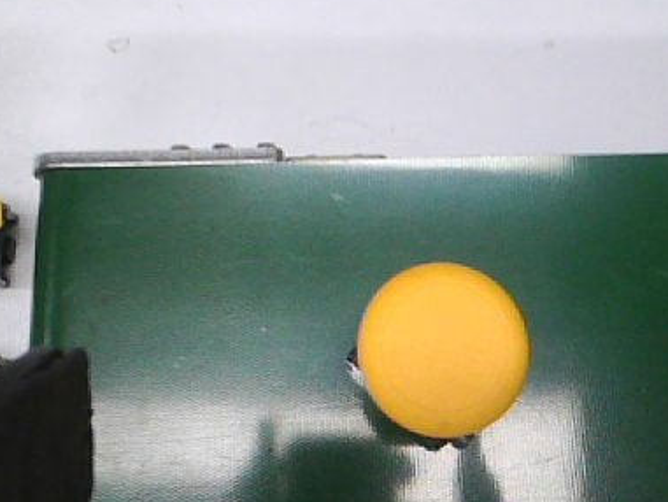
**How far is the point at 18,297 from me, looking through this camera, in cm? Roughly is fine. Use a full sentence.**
The distance from the camera to the point at 18,297 is 33 cm.

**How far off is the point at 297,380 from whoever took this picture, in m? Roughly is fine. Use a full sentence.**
From where the picture was taken, the point at 297,380 is about 0.26 m away.

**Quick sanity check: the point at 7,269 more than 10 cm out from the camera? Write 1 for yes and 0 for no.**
1

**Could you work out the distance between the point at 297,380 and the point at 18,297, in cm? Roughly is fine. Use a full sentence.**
The direct distance between the point at 297,380 and the point at 18,297 works out to 13 cm.

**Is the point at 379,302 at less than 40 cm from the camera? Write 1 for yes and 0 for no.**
1

